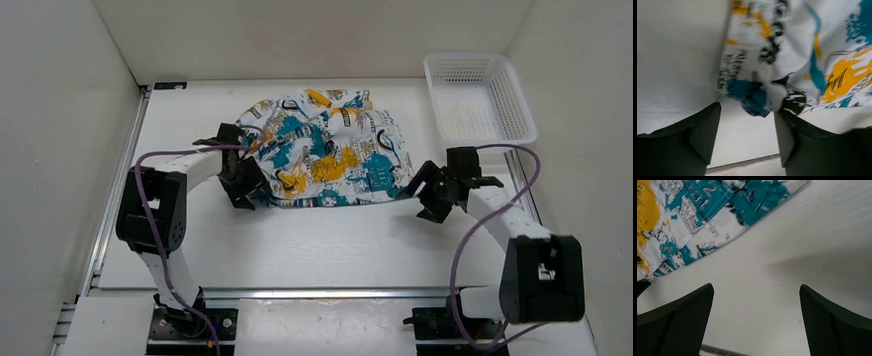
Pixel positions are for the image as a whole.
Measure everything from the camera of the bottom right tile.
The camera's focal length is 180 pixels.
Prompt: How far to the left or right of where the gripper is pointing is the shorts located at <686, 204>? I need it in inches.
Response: About 3.6 in left.

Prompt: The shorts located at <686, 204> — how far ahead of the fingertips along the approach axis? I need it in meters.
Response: About 0.117 m, forward only.

